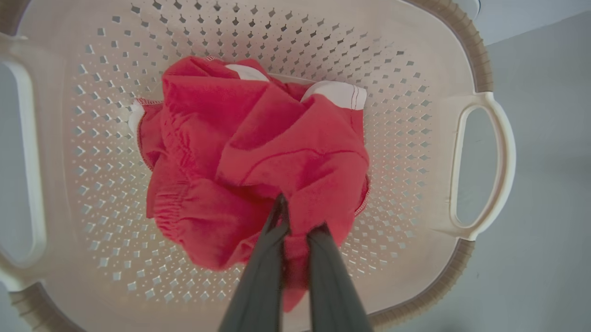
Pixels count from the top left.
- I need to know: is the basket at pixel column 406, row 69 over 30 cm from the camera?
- nope
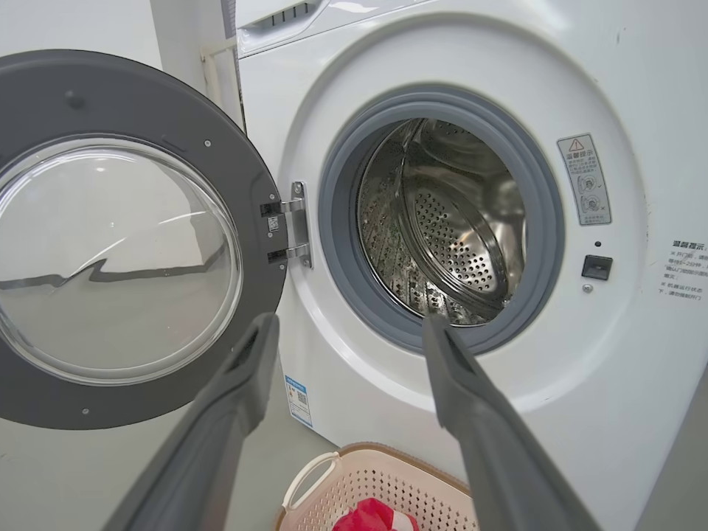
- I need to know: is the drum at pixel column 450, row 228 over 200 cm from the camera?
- nope
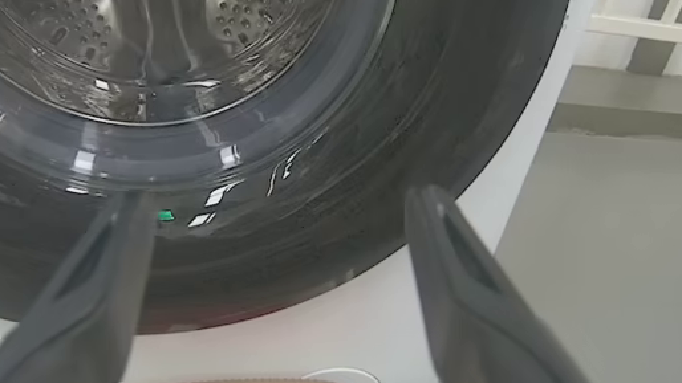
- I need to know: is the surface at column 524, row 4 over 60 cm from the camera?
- nope
